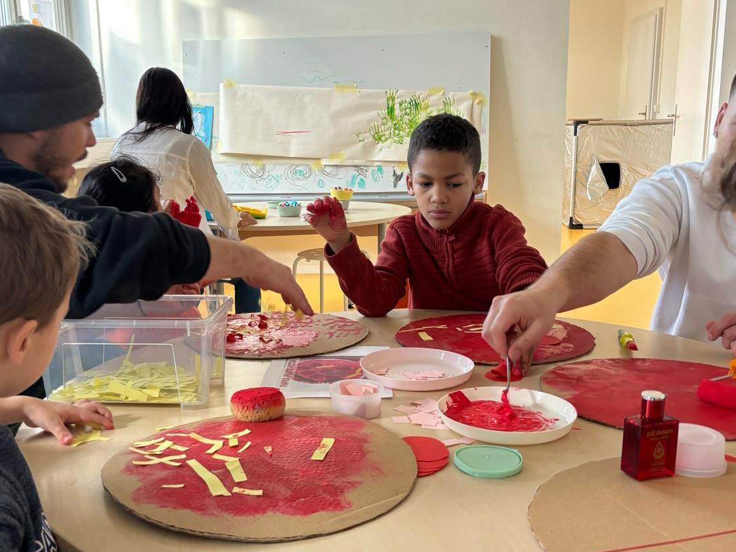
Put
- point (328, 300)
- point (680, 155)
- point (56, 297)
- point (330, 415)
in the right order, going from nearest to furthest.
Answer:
point (56, 297)
point (330, 415)
point (328, 300)
point (680, 155)

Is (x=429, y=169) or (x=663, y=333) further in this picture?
(x=429, y=169)

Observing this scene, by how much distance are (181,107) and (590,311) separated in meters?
3.07

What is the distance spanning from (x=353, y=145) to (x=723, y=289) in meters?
3.76

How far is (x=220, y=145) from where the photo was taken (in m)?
5.27

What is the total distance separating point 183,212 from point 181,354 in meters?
1.08

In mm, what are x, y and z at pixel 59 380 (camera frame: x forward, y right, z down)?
(1305, -590, 199)

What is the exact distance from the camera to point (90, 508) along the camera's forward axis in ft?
2.86

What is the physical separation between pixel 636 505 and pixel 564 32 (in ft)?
16.3

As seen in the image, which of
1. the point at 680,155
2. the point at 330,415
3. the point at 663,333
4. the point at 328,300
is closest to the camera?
the point at 330,415

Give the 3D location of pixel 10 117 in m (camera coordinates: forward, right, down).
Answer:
(1.18, -0.62, -0.27)

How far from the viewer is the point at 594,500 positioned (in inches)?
34.5

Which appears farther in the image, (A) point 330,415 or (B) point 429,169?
(B) point 429,169

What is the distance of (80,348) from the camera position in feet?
4.22

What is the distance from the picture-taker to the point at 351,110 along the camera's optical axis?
17.2ft

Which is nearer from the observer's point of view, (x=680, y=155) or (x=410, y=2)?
(x=410, y=2)

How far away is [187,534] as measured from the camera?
0.81m

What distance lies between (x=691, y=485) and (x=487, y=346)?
2.16ft

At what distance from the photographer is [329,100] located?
17.1ft

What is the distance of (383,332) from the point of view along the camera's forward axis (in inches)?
67.3

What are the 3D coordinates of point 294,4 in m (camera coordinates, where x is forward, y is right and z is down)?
(5.19, -0.55, -2.02)

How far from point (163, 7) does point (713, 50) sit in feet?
14.5

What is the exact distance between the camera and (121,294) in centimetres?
108
